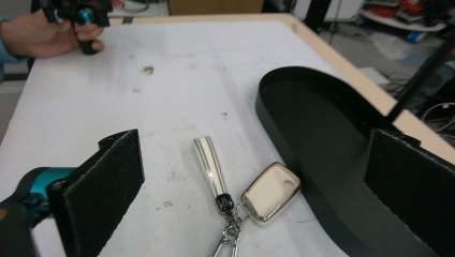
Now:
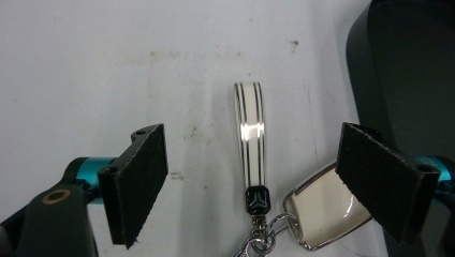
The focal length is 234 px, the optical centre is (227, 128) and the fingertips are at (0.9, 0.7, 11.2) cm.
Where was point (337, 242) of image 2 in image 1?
[282, 216]
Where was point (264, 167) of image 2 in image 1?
[224, 183]
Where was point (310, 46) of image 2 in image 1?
[235, 114]
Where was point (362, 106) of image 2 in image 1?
[273, 138]
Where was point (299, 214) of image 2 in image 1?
[252, 203]
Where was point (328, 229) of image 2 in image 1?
[272, 206]
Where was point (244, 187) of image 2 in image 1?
[214, 197]
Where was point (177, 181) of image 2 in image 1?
[169, 207]
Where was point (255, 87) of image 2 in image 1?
[207, 138]
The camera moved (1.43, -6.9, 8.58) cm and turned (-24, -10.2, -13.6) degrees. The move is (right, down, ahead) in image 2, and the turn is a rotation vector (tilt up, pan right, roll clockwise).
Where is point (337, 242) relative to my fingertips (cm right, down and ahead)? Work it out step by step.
In image 1: (282, 216)
Lens distortion: small
Corrected for the turn = (282, 216) rotated by (24, 10.2, 13.6) degrees = (312, 131)
Disparity in y = 131 - 242 = -111 px
Pixels from centre = 131 - 128 = 3 px
Depth = (focal length · move down - pixels from centre · move ahead) / disparity = (234 · (-6.9) - 3 · 8.58) / (-111) = (-1614.6 - 25.74) / (-111) = -1640.34 / (-111) = 14.8 cm
Right of the camera = (x - centre x) · depth / focal length = (337 - 227) · 14.8 / 234 = 7.0 cm
Down from the camera = (y - centre y) · depth / focal length = (242 - 128) · 14.8 / 234 = 7.2 cm
From the fingertips = (right, down, depth) - fingertips = (7.0, 7.2, 14.8) - (0.9, 0.7, 11.2) = (6.1, 6.5, 3.6) cm
If I closed now, would that point be between the fingertips? no
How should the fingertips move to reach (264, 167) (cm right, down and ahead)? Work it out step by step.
In image 1: (224, 183)
Lens distortion: small
Corrected for the turn = (224, 183) rotated by (24, 10.2, 13.6) degrees = (265, 87)
Disparity in y = 87 - 167 = -80 px
Pixels from centre = 87 - 128 = -41 px
Depth = (focal length · move down - pixels from centre · move ahead) / disparity = (234 · (-6.9) - (-41) · 8.58) / (-80) = (-1614.6 - (-351.78)) / (-80) = -1262.82 / (-80) = 15.8 cm
Right of the camera = (x - centre x) · depth / focal length = (264 - 227) · 15.8 / 234 = 2.5 cm
Down from the camera = (y - centre y) · depth / focal length = (167 - 128) · 15.8 / 234 = 2.6 cm
From the fingertips = (right, down, depth) - fingertips = (2.5, 2.6, 15.8) - (0.9, 0.7, 11.2) = (1.6, 1.9, 4.6) cm
If I closed now, would that point be between the fingertips? no
